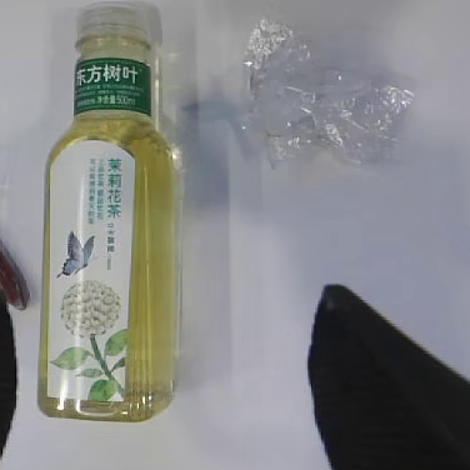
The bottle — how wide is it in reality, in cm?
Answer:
6.5
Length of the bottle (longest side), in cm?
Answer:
20.2
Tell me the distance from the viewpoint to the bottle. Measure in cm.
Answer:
28.2
